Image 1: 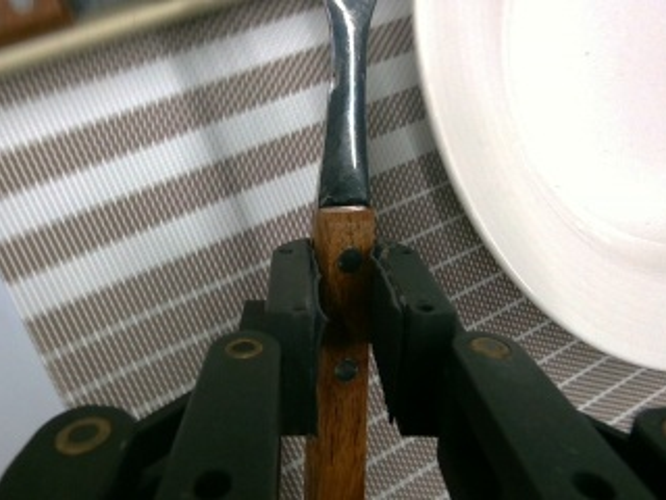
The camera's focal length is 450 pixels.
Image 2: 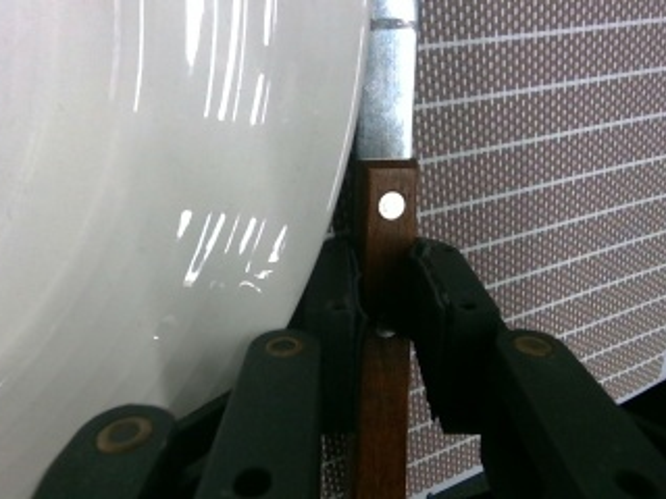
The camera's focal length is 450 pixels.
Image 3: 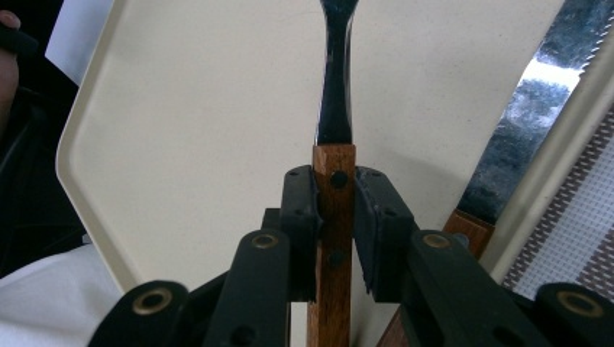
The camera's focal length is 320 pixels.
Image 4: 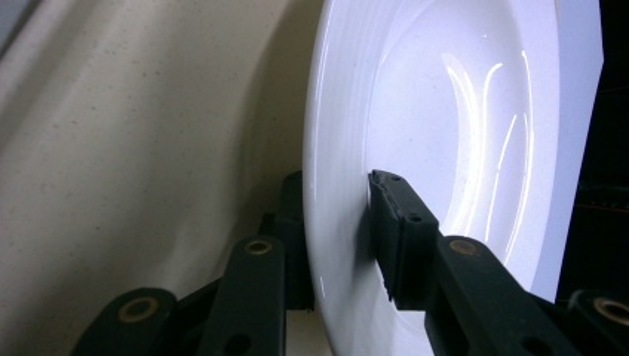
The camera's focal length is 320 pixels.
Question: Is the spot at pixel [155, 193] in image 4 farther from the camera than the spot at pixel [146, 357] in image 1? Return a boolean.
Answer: False

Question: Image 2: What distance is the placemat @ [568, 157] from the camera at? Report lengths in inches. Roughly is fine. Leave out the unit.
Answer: 5

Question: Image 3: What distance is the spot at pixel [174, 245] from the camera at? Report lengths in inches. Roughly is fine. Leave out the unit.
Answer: 8

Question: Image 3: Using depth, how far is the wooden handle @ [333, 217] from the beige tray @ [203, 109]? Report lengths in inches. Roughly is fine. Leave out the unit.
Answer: 6

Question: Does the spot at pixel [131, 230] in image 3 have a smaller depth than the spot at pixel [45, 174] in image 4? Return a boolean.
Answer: False

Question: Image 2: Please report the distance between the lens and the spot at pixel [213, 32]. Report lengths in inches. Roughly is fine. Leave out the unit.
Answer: 2

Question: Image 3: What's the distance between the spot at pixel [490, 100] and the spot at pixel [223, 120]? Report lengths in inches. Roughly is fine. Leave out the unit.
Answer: 6

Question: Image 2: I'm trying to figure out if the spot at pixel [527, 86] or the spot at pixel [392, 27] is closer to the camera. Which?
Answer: spot at pixel [392, 27]

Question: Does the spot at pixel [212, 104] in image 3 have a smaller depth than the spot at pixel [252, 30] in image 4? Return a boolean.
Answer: False

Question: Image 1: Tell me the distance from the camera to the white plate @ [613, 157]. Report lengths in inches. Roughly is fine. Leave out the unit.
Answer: 7

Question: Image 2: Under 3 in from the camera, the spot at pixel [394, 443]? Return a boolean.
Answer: False

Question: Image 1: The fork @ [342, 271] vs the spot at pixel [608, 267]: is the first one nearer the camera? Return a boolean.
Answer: True

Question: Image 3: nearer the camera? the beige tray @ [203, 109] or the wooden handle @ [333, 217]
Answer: wooden handle

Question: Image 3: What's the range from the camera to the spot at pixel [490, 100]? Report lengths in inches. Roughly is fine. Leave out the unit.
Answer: 4

